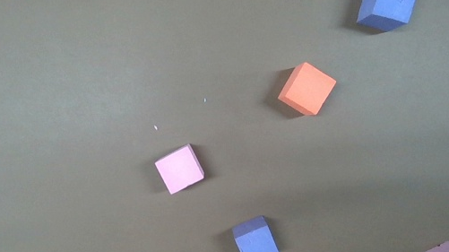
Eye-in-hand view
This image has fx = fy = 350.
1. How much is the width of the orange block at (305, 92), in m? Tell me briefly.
The estimated width of the orange block at (305, 92) is 0.068 m.
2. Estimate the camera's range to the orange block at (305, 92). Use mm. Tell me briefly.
The depth of the orange block at (305, 92) is 555 mm.
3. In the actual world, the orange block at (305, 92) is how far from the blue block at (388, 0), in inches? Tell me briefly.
Going straight from the orange block at (305, 92) to the blue block at (388, 0) covers 7.3 in.
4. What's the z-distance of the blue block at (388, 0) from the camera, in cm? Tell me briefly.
The distance between the lens and the blue block at (388, 0) is 52.9 cm.
